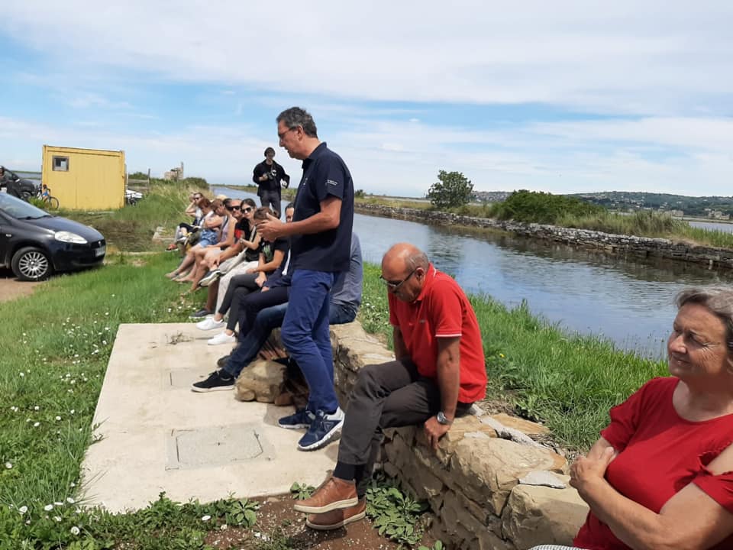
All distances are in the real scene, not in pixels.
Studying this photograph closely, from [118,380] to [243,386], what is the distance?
1.12m

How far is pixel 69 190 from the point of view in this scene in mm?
21359

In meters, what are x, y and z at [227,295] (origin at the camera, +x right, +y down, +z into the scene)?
(-1.40, 0.20, 5.82)

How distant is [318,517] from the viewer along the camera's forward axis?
269 centimetres

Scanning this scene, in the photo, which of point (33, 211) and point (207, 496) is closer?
point (207, 496)

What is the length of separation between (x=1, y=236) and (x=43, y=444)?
745 cm

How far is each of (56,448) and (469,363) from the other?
2411 millimetres

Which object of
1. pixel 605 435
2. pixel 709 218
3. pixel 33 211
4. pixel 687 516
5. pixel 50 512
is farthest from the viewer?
pixel 709 218

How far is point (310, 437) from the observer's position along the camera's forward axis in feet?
11.6

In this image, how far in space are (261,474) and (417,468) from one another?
0.90 m

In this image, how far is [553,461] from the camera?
96.4 inches

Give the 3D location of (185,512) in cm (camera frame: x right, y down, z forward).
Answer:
(-88, 116, 283)

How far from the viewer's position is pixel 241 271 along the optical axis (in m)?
6.34

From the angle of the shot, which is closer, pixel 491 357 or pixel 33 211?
pixel 491 357

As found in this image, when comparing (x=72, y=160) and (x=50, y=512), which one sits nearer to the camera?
(x=50, y=512)

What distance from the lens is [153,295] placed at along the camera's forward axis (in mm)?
7711

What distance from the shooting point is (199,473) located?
3.21 meters

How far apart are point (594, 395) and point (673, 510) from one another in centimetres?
238

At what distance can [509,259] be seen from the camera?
2273 cm

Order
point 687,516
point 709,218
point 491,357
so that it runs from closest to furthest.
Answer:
point 687,516, point 491,357, point 709,218

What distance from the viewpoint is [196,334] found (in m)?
6.02

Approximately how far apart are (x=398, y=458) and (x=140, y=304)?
16.5 ft

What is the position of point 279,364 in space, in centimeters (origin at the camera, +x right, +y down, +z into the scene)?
(-65, 66, 429)
